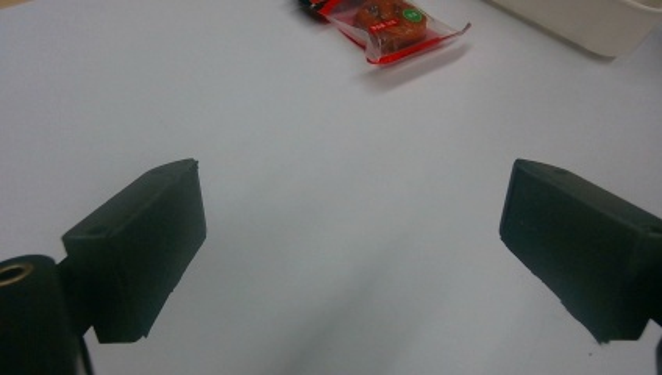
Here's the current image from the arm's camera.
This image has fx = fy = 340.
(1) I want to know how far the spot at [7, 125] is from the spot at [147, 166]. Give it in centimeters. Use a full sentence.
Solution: The 3D distance between the spot at [7, 125] and the spot at [147, 166] comes to 9.4 centimeters.
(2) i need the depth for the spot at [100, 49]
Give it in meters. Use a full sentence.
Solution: In this image, the depth of the spot at [100, 49] is roughly 0.257 meters.
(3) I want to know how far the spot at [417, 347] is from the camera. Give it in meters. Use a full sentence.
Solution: The camera sees the spot at [417, 347] at a depth of 0.162 meters.
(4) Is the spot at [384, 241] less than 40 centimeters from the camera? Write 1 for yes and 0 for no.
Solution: 1
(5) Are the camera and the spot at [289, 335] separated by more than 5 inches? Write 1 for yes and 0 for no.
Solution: 1
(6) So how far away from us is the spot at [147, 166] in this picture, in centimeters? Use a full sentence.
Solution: Seen from the camera, the spot at [147, 166] lies at a depth of 20.3 centimeters.
